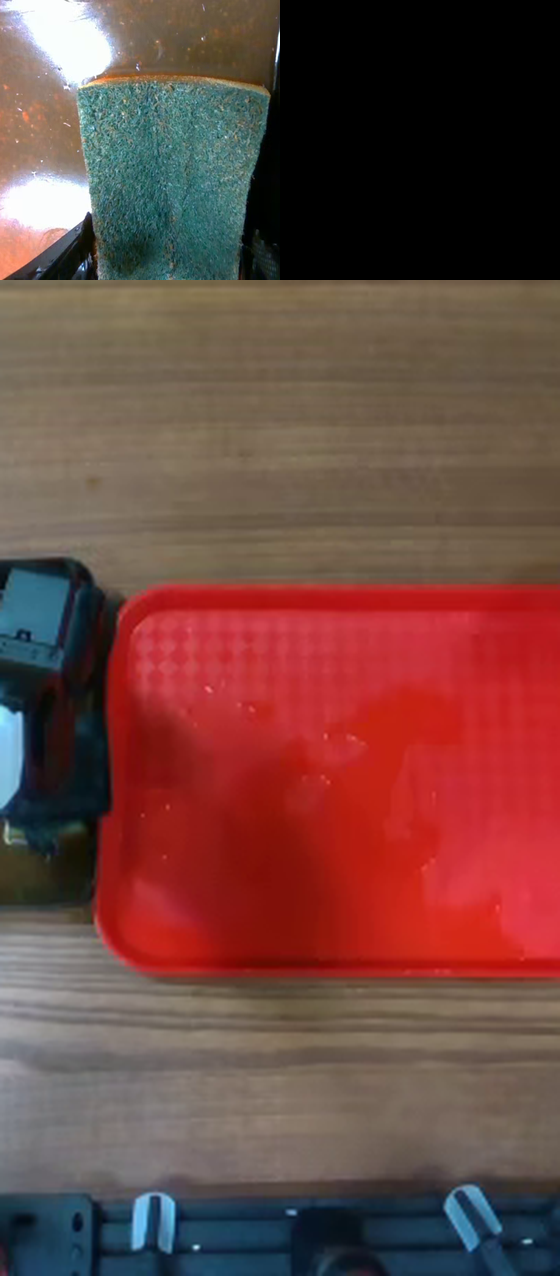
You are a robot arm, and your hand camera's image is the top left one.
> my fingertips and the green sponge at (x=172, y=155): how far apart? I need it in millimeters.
Close to 33 millimeters.
